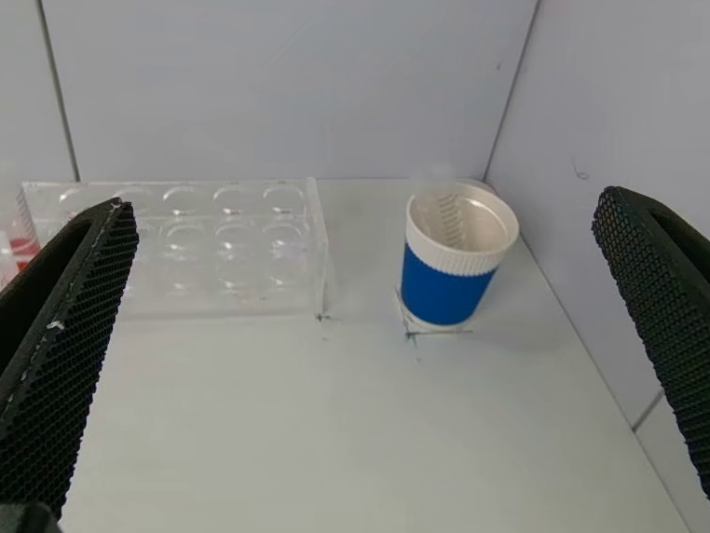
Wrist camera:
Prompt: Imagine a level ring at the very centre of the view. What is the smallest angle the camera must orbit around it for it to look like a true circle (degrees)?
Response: 47

